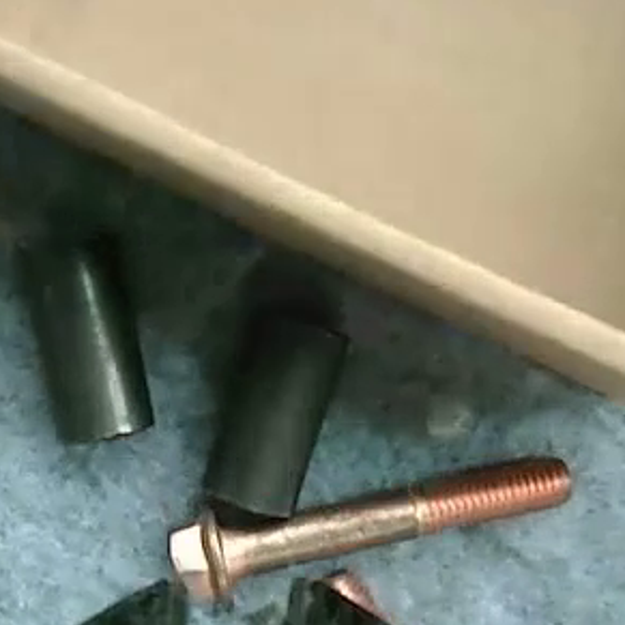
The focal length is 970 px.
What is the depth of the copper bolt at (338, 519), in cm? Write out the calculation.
Real size ≈ 7.2 cm
Opposite edges: (175, 566), (553, 458)
Apparent size = √((553 - 175)² + (566 - 458)²) = 393 px
Depth = focal length × real size / apparent size = 970 × 7.2 / 393 = 17.8 cm
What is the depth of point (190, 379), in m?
0.181
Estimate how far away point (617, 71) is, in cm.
17.4
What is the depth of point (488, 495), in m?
0.177
